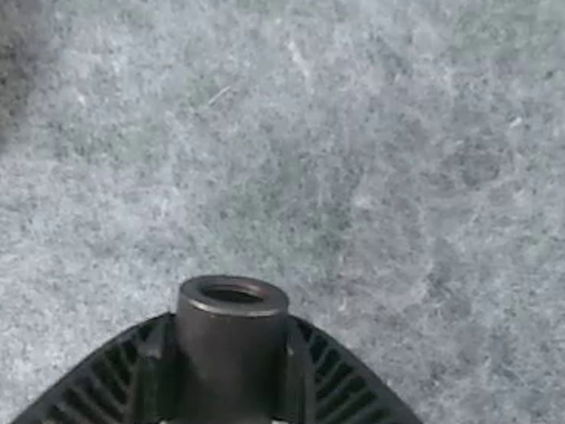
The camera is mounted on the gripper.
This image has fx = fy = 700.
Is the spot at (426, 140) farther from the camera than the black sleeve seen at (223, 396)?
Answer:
yes
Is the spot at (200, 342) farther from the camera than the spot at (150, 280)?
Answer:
no
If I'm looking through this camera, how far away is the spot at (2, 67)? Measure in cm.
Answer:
15.0 cm
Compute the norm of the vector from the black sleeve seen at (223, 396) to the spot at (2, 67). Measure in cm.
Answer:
8.6 cm
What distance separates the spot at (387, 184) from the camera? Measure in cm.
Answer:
15.0 cm
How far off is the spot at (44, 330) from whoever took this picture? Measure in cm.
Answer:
15.2 cm
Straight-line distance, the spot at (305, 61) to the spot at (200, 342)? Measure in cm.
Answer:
6.6 cm
